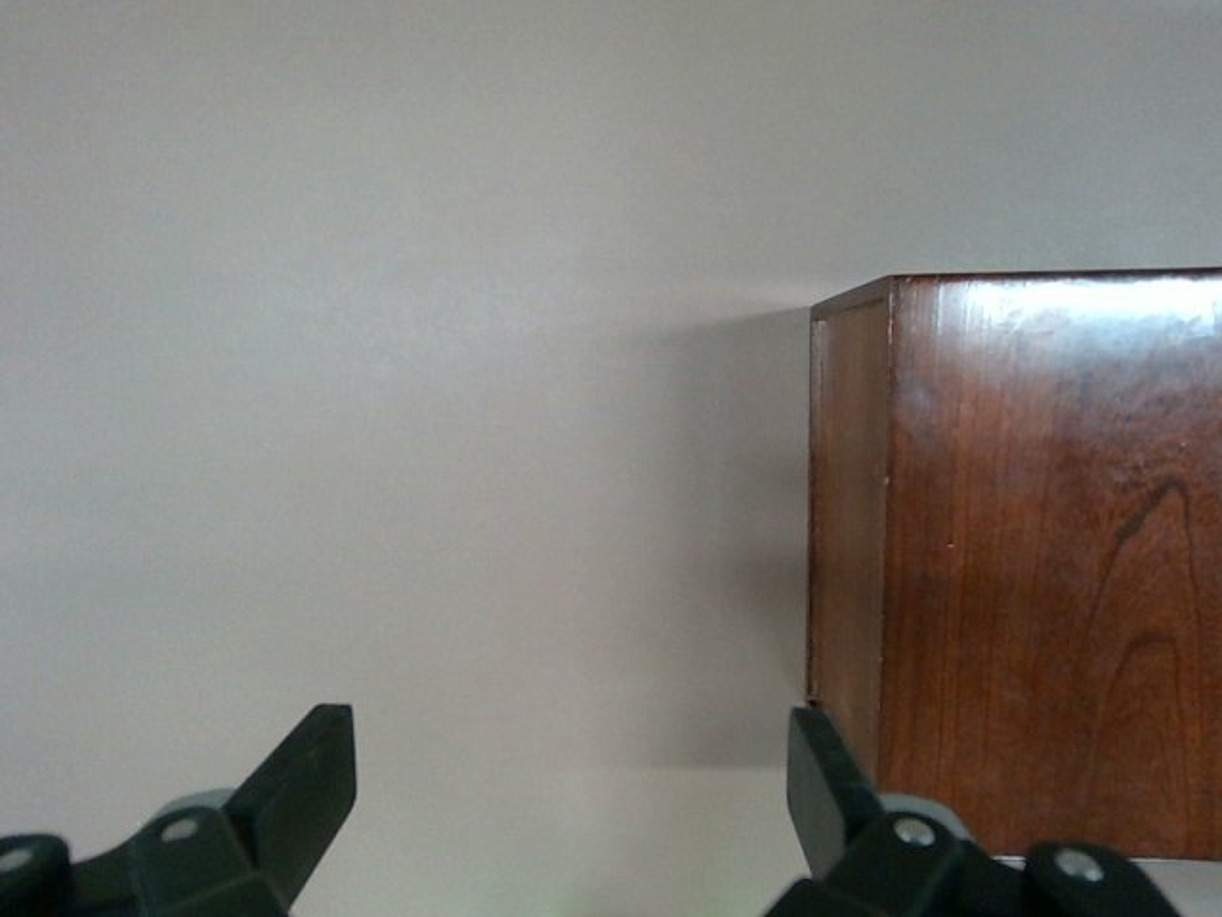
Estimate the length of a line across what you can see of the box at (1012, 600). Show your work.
True size ≈ 33.7 cm
Endpoints: (1012, 276), (1012, 853)
Apparent size = 853 - 276 = 577 px
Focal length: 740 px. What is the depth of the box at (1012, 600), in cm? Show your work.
Distance = focal length * true size / apparent size = 740 * 33.7 / 577 = 43.2 cm
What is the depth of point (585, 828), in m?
0.68
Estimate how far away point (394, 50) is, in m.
0.60
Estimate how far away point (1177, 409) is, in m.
0.40
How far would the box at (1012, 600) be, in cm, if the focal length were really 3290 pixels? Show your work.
Distance = focal length * true size / apparent size = 3290 * 33.7 / 577 = 192.2 cm
